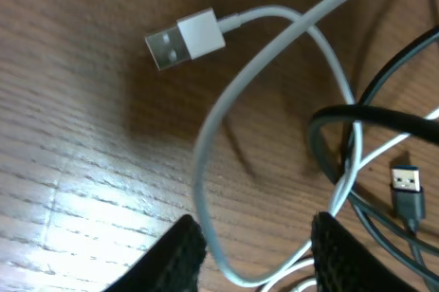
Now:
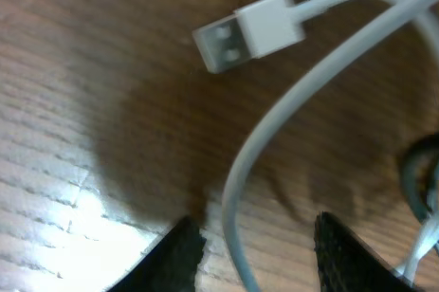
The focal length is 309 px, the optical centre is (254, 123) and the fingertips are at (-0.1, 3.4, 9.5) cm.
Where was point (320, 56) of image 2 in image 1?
[245, 62]
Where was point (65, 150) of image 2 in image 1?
[49, 142]
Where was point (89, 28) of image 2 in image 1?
[65, 45]
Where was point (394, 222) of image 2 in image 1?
[319, 190]
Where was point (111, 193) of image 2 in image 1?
[87, 176]
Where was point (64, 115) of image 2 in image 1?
[47, 114]
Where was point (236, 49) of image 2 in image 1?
[176, 53]
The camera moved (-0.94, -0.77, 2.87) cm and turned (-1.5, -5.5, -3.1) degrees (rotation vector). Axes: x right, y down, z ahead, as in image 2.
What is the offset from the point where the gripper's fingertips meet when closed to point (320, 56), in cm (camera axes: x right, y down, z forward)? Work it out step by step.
In image 1: (245, 62)
Lens distortion: small
Without the rotation = (245, 62) rotated by (1.5, 5.5, 3.1) degrees = (278, 54)
Shift in x = 278 − 320 = -42 px
Pixels from centre = 278 − 254 = 24 px
Depth = (focal length × move right − pixels from centre × move ahead) ÷ shift = (309 × (-0.94) − 24 × 2.87) ÷ (-42) = (-290.46 − 68.88) ÷ (-42) = -359.34 ÷ (-42) = 8.6 cm
Right of the camera = (x − centre x) × depth ÷ focal length = (320 − 254) × 8.6 ÷ 309 = 1.8 cm
Down from the camera = (y − centre y) × depth ÷ focal length = (56 − 123) × 8.6 ÷ 309 = -1.9 cm
From the fingertips = (right, down, depth) − fingertips = (1.8, -1.9, 8.6) − (-0.1, 3.4, 9.5) = (1.9, -5.3, -0.9) cm
Between the fingers? no
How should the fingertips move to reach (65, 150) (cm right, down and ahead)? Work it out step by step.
In image 1: (49, 142)
Lens distortion: small
Without the rotation = (49, 142) rotated by (1.5, 5.5, 3.1) degrees = (89, 123)
Shift in y = 123 − 150 = -27 px
Pixels from centre = 123 − 123 = 0 px
Depth = (focal length × move down − pixels from centre × move ahead) ÷ shift = (309 × (-0.77) − 0 × 2.87) ÷ (-27) = (-237.93 − 0) ÷ (-27) = -237.93 ÷ (-27) = 8.8 cm
Right of the camera = (x − centre x) × depth ÷ focal length = (65 − 254) × 8.8 ÷ 309 = -5.4 cm
Down from the camera = (y − centre y) × depth ÷ focal length = (150 − 123) × 8.8 ÷ 309 = 0.8 cm
From the fingertips = (right, down, depth) − fingertips = (-5.4, 0.8, 8.8) − (-0.1, 3.4, 9.5) = (-5.3, -2.6, -0.7) cm
Between the fingers? no
